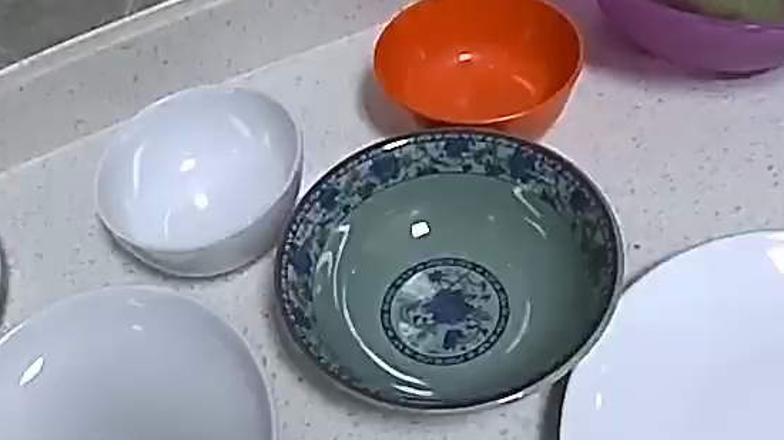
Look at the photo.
Question: Which vertical line of a 3x3 composition grid lies farther from the purple basin at pixel column 731, row 43: right or left?
Answer: Left

Question: Does the purple basin at pixel column 731, row 43 come after or before the image centre in a right-to-left scan?
Answer: Before

